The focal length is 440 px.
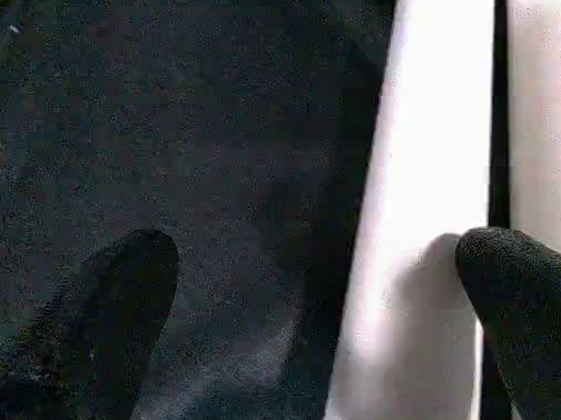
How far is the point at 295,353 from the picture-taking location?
165 mm

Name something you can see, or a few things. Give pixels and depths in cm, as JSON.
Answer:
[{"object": "leg", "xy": [427, 158], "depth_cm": 12.2}]

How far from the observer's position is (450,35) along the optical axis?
0.138 metres

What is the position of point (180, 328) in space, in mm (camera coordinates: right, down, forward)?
(-38, 45, 167)

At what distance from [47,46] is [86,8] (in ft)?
0.090

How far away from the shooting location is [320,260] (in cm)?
17.6

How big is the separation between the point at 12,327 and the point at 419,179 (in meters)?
0.157

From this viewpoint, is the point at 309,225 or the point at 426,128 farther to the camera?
the point at 309,225

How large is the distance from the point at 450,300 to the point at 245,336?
0.277 feet

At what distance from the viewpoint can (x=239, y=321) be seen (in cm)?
16.9

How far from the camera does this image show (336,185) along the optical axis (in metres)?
0.187

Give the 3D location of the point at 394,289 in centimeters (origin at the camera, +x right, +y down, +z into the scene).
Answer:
(2.8, 2.0, 10.9)

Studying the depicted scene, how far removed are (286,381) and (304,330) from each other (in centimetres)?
2.0

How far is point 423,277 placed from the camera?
10.9 cm

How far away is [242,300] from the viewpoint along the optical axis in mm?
171

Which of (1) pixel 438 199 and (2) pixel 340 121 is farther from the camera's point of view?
(2) pixel 340 121

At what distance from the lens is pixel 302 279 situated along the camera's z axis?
174 millimetres
